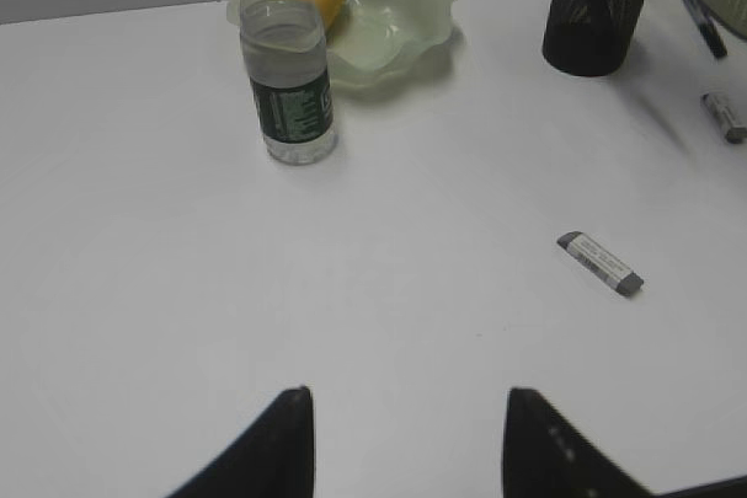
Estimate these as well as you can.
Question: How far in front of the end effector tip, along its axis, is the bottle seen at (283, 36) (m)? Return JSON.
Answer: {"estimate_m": 0.339}

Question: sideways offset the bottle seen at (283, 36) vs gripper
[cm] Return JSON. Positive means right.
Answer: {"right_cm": -7.9}

